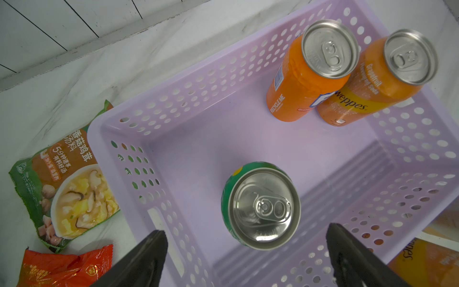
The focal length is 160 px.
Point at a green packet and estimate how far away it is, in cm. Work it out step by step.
Position in the image: (62, 189)
Edges: (47, 147), (90, 228)
Apparent size = sqrt((90 - 47)**2 + (228 - 147)**2) = 92 px
Physical size ~ 11.1 cm
Distance from the camera = focal length * physical size / apparent size = 160 * 11.1 / 92 = 19.3 cm
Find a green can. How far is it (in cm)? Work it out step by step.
Position in the image: (260, 199)
Edges: (225, 224), (295, 188)
Apparent size = sqrt((295 - 225)**2 + (224 - 188)**2) = 79 px
Physical size ~ 6.2 cm
Distance from the camera = focal length * physical size / apparent size = 160 * 6.2 / 79 = 12.6 cm
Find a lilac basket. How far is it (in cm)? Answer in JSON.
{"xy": [372, 171], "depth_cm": 24.6}
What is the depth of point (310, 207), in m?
0.230
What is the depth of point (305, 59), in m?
0.141
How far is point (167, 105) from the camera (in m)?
0.183
